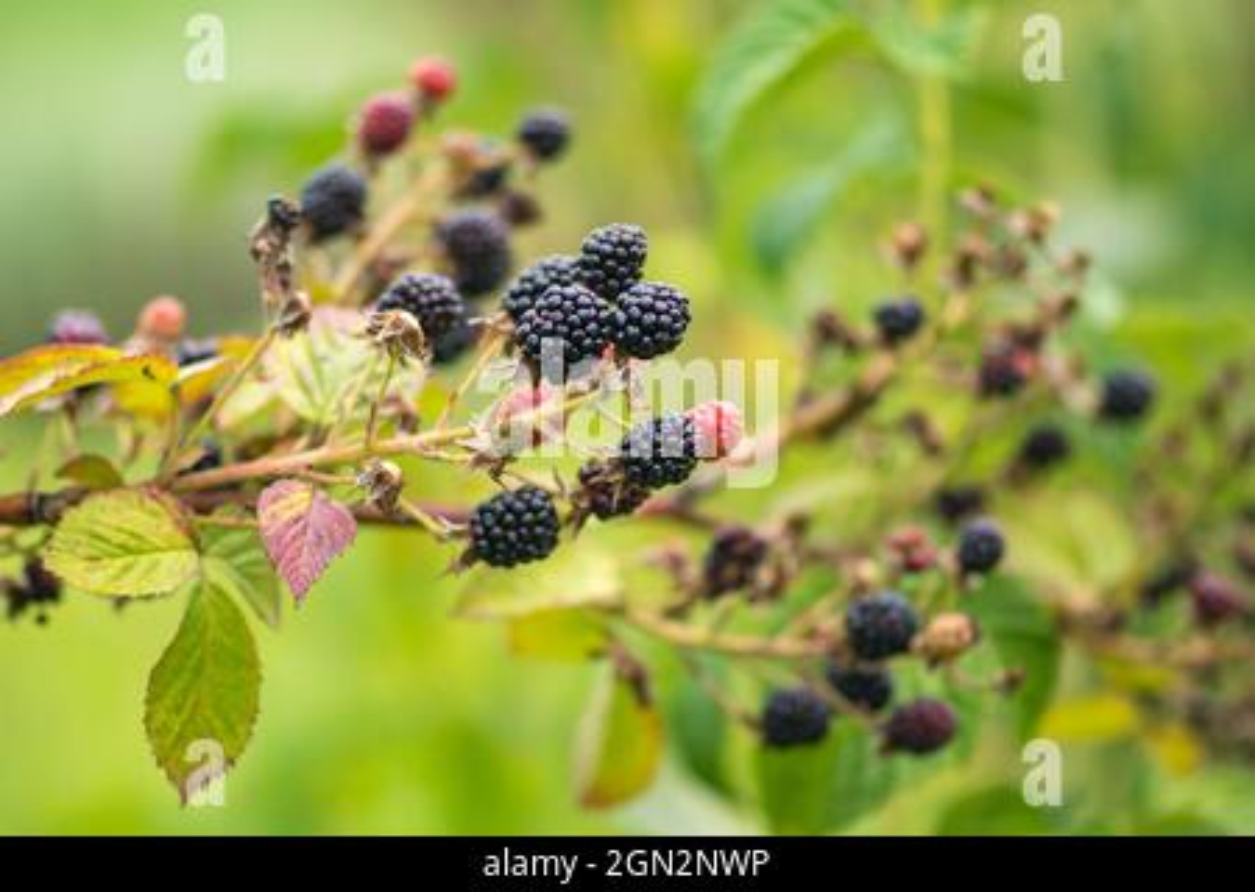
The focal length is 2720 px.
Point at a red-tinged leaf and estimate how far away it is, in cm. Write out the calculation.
Location: (302, 531)
Edges: (288, 480), (305, 595)
Span in the image = √((305 - 288)² + (595 - 480)²) = 116 px
Actual span ≈ 2.3 cm
Depth = focal length × actual span / span in the image = 2720 × 2.3 / 116 = 53.9 cm
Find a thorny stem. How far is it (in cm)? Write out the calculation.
Location: (224, 394)
Edges: (163, 478), (277, 327)
Span in the image = √((277 - 163)² + (478 - 327)²) = 189 px
Actual span ≈ 4.0 cm
Depth = focal length × actual span / span in the image = 2720 × 4.0 / 189 = 57.6 cm
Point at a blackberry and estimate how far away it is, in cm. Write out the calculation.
Location: (564, 330)
Edges: (531, 358), (595, 296)
Span in the image = √((595 - 531)² + (358 - 296)²) = 89 px
Actual span ≈ 1.8 cm
Depth = focal length × actual span / span in the image = 2720 × 1.8 / 89 = 55.0 cm
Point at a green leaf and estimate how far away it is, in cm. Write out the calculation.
Location: (204, 692)
Edges: (185, 801), (213, 578)
Span in the image = √((213 - 185)² + (801 - 578)²) = 225 px
Actual span ≈ 4.7 cm
Depth = focal length × actual span / span in the image = 2720 × 4.7 / 225 = 56.8 cm
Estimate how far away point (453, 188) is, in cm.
69.7
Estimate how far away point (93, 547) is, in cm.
55.4
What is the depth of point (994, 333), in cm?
72.9
